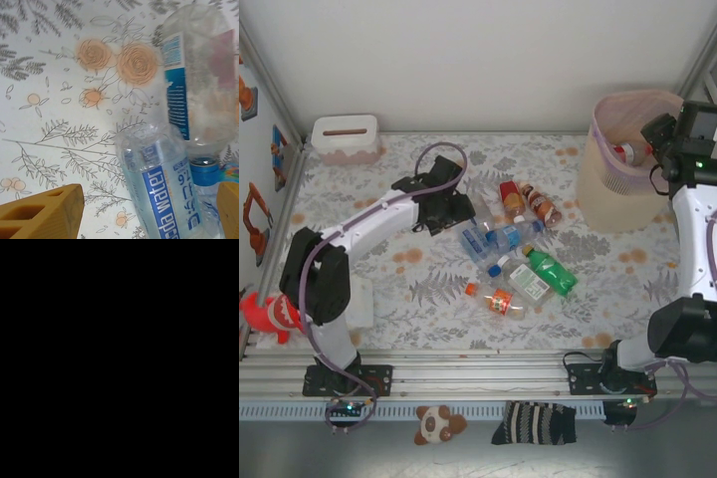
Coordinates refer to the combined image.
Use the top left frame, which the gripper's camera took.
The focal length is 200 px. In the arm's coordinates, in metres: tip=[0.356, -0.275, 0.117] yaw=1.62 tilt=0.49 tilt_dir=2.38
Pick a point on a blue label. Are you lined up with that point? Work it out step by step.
Blue label: at (177, 102)
Spot straight below the gripper: (121, 157)
Gap right in the image ≈ 0.054 m
Gap up in the image ≈ 0.040 m
Image right, in the arm's axes = (cos(yaw), sin(yaw)) = (cos(1.62), sin(1.62)) = (-0.049, 0.999)
Image up, in the arm's axes = (-sin(yaw), cos(yaw)) = (-0.999, -0.049)
Move = gap right × image right + gap up × image up = 0.054 × (-0.049, 0.999) + 0.040 × (-0.999, -0.049) = (-0.043, 0.052) m
Target = tip + move = (0.356, -0.275) + (-0.043, 0.052) = (0.313, -0.223) m
Length of the move = √((-0.043)² + 0.052²) = 0.067 m
Lined up (within 0.02 m)? 0.067 ≥ 0.02, so no
